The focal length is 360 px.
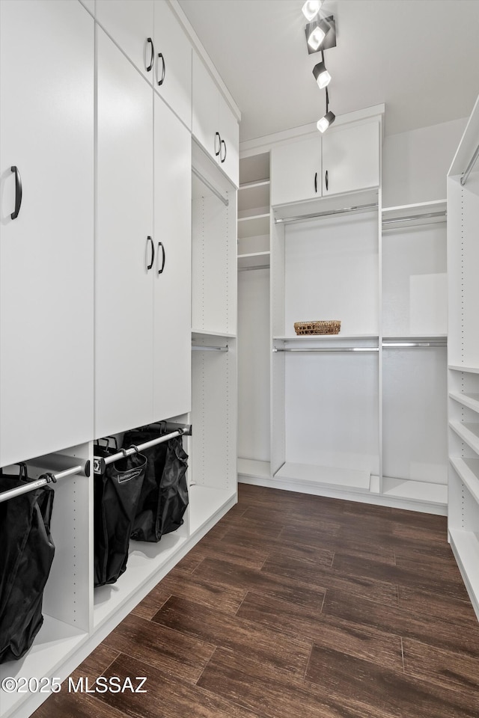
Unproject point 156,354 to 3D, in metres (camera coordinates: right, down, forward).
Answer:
(-0.39, -0.02, 1.68)

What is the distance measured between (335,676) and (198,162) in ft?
8.34

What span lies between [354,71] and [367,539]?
2.82m

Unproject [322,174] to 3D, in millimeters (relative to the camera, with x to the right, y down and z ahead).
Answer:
(617, -1363, 2693)

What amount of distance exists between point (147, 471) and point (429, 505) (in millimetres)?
1917

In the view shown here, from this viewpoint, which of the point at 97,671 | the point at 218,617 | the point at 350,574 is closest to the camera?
the point at 97,671

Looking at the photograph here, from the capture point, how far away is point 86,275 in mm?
1276

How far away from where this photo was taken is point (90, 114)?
1284 millimetres

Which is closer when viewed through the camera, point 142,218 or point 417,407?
point 142,218

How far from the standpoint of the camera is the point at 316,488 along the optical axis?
2.78 meters

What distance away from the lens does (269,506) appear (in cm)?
257

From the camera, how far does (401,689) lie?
1.17 meters

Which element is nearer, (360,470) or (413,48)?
(413,48)

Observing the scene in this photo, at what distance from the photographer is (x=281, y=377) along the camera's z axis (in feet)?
10.4

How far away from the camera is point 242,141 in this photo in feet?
9.77

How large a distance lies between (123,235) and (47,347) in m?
0.58

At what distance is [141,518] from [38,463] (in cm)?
60

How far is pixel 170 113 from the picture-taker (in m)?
1.77

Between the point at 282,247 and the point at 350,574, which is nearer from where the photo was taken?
the point at 350,574

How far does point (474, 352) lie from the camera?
1912 millimetres

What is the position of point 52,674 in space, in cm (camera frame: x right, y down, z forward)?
(-59, 99, 115)

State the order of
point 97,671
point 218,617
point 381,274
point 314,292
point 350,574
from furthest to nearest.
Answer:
point 314,292, point 381,274, point 350,574, point 218,617, point 97,671

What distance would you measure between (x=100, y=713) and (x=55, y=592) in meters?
0.42
